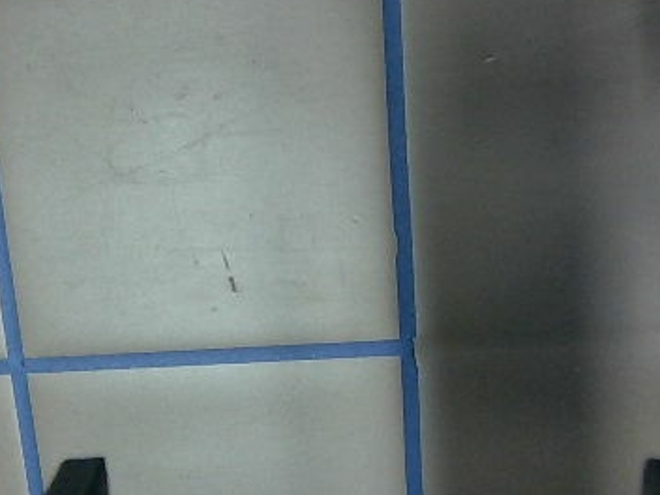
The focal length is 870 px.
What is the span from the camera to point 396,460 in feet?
1.76

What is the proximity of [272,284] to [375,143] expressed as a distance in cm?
10.2

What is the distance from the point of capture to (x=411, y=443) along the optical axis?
532 mm

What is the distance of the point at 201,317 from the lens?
1.697ft

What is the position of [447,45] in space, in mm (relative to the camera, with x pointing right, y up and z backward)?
(64, 110, -473)

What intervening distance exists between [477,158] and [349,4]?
0.364 feet

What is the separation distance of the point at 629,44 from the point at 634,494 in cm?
26.5

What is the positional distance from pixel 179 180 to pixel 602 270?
24.7 centimetres

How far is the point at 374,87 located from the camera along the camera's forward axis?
1.575 feet

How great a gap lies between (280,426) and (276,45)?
228 mm

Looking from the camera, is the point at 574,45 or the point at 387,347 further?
the point at 387,347

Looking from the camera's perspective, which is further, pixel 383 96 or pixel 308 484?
pixel 308 484

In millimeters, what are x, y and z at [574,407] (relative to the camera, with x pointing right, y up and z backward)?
(143, -94, -523)

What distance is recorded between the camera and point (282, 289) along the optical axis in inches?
20.12

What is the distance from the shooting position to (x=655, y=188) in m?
0.49

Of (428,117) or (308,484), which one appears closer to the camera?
(428,117)

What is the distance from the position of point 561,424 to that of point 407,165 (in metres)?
0.18

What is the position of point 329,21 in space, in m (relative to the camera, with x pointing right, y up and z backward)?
(-0.001, 0.124, -0.472)

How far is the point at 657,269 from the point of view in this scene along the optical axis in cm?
50.0

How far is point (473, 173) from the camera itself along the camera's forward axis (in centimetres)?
49.0

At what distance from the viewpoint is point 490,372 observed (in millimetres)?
519
